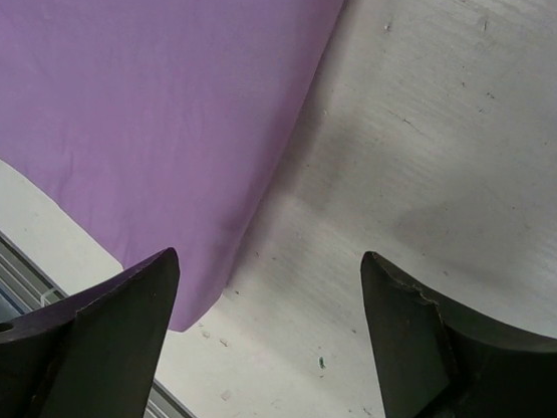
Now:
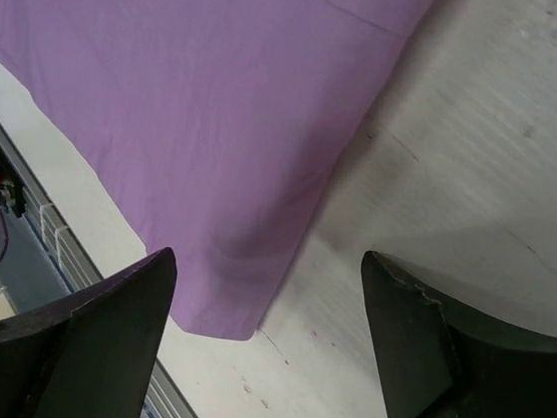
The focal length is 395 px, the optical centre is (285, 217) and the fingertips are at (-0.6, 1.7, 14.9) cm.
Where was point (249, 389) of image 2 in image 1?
[207, 334]
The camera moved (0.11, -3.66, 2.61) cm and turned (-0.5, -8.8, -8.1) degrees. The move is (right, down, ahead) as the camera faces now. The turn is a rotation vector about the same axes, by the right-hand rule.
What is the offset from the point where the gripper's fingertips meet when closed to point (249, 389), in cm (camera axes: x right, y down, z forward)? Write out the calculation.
Same point in image 1: (207, 334)
Lens distortion: small
With the camera's turn undone = (207, 334) rotated by (0.5, 8.8, 8.1) degrees = (254, 320)
Parallax in y = 320 - 389 = -69 px
Pixels from centre = 320 - 217 = 103 px
Depth = (focal length * move down - pixels from centre * move ahead) / parallax = (395 * (-3.66) - 103 * 2.61) / (-69) = (-1445.7 - 268.83) / (-69) = -1714.53 / (-69) = 24.8 cm
Right of the camera = (x - centre x) * depth / focal length = (249 - 285) * 24.8 / 395 = -2.3 cm
Down from the camera = (y - centre y) * depth / focal length = (389 - 217) * 24.8 / 395 = 10.8 cm
From the fingertips = (right, down, depth) - fingertips = (-2.3, 10.8, 24.8) - (-0.6, 1.7, 14.9) = (-1.7, 9.1, 9.9) cm
If I closed now, would that point be between the fingertips? no
